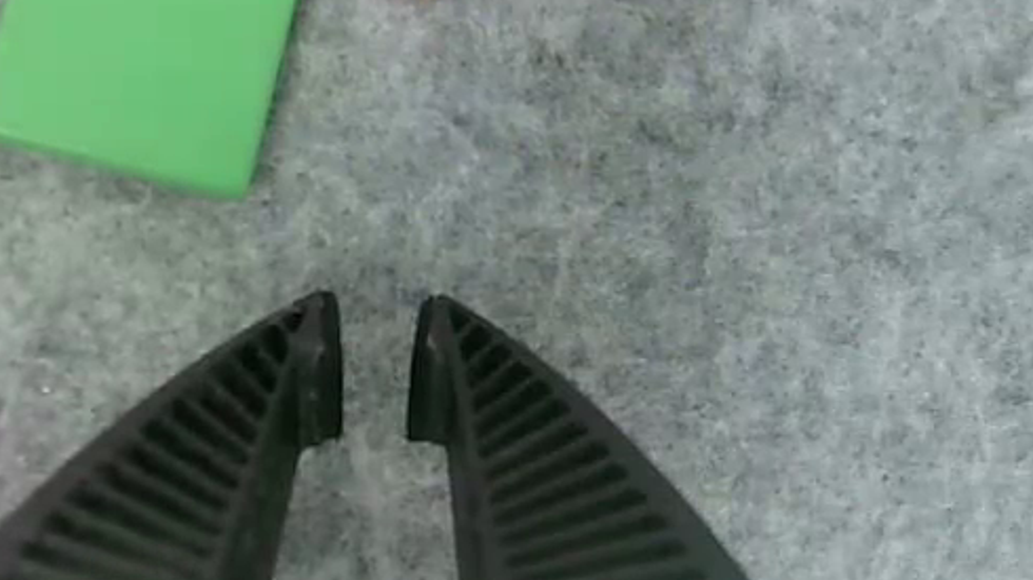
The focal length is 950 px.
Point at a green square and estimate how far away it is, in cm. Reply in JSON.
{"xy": [138, 47], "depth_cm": 12.0}
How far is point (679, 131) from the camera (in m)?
0.149
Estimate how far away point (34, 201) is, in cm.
12.4
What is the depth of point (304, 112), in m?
0.133
